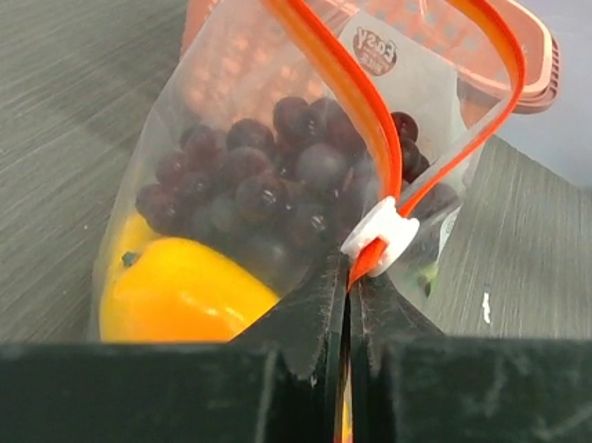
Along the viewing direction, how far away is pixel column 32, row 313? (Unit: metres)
0.321 metres
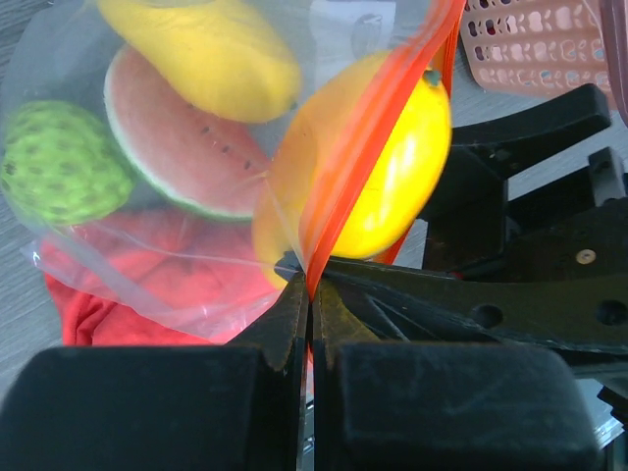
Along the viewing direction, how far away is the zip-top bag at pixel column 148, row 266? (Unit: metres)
0.290 metres
